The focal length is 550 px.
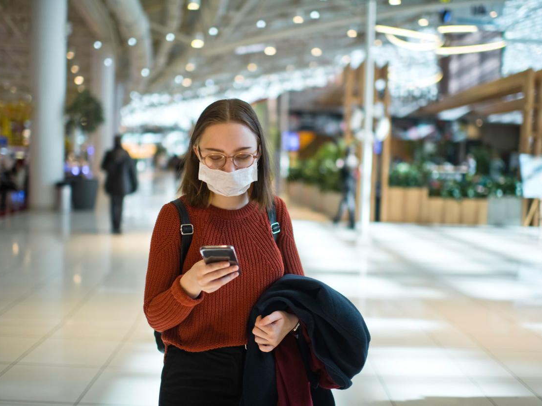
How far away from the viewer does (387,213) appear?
12.8m

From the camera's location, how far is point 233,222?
1.69 m

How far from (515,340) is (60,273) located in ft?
15.1

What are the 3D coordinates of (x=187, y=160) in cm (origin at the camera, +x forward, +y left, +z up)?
(182, 28, 14)

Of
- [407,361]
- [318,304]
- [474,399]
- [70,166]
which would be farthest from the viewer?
[70,166]

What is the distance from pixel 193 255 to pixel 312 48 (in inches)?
1073

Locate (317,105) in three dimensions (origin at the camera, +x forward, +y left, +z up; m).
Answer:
(28.05, -2.40, 5.02)

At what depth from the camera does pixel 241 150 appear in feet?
5.39

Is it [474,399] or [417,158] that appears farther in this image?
[417,158]

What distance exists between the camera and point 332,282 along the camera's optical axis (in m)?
6.02

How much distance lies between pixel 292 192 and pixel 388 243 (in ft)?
37.9

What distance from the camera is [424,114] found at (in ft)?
96.6

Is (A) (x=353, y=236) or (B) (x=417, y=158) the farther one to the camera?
(B) (x=417, y=158)

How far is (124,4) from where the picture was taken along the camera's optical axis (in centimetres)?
1319

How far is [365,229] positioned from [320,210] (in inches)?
233

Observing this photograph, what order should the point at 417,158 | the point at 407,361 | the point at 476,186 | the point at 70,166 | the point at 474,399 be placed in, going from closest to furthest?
the point at 474,399
the point at 407,361
the point at 476,186
the point at 70,166
the point at 417,158

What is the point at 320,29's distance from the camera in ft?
54.9

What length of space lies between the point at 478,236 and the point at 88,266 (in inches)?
289

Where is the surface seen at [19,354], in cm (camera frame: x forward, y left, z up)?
(349, 162, -98)

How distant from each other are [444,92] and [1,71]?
26.7m

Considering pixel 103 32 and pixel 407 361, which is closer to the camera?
pixel 407 361

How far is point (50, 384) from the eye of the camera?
3049 millimetres

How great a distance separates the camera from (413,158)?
2673cm
